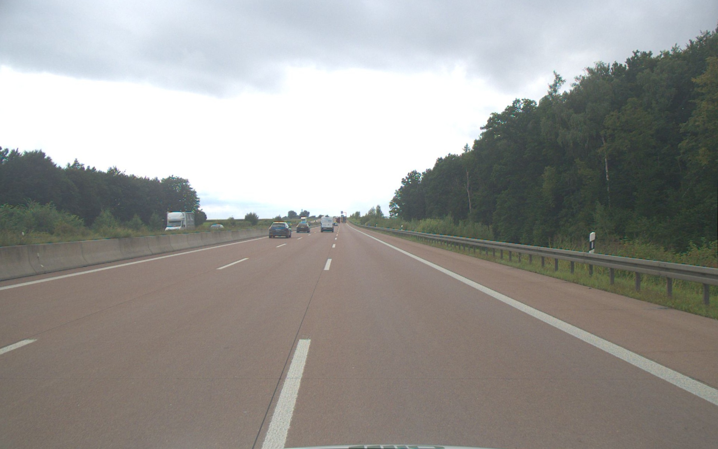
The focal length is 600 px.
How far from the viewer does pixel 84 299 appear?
11801mm

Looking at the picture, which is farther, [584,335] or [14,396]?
[584,335]

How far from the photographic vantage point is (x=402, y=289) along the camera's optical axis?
45.7ft

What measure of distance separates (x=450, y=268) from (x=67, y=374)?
1579 centimetres

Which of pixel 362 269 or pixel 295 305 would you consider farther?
pixel 362 269

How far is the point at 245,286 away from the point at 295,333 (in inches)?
247

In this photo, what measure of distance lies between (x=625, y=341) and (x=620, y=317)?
2.10 meters

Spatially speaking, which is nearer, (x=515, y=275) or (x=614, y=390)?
(x=614, y=390)

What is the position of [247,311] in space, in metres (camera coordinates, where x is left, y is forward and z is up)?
(2.01, 10.37, -1.49)

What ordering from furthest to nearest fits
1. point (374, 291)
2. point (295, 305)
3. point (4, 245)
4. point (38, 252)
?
point (38, 252) → point (4, 245) → point (374, 291) → point (295, 305)

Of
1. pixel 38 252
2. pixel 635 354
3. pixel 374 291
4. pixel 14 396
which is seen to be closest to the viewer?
pixel 14 396

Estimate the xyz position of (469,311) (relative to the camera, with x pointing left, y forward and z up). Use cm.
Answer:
(-183, 1060, -152)

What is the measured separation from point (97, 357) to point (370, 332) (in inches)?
140

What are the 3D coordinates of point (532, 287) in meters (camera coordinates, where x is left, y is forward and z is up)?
(-4.04, 14.57, -1.54)

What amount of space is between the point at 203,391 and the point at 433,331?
13.1 feet

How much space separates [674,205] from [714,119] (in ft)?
60.6

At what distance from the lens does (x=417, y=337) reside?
8.14 metres

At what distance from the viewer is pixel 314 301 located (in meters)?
11.8

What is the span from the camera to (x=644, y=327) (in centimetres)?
908

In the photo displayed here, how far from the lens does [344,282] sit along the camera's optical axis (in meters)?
15.7

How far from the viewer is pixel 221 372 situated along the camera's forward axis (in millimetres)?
6195

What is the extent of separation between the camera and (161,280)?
15.9 meters

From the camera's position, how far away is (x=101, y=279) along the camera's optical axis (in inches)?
625
